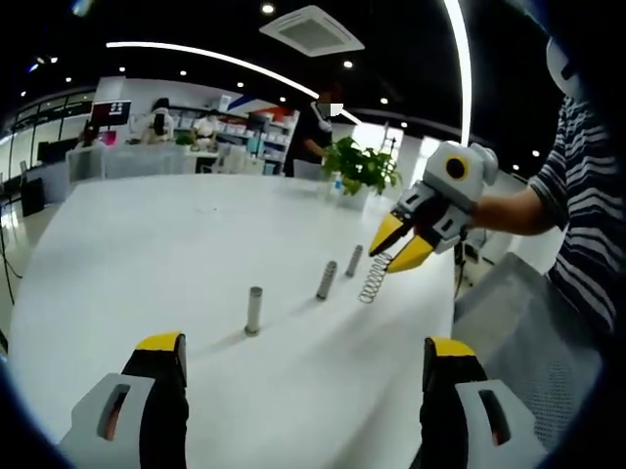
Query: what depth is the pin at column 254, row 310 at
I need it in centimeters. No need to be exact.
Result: approximately 18 centimeters
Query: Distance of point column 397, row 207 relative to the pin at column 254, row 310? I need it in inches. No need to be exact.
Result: approximately 7 inches
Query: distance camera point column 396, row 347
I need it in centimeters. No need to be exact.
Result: approximately 22 centimeters
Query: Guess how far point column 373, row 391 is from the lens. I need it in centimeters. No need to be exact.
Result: approximately 16 centimeters
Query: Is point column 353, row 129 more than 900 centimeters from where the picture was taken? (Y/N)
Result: N
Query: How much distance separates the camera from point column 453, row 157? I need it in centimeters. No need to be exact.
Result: approximately 17 centimeters
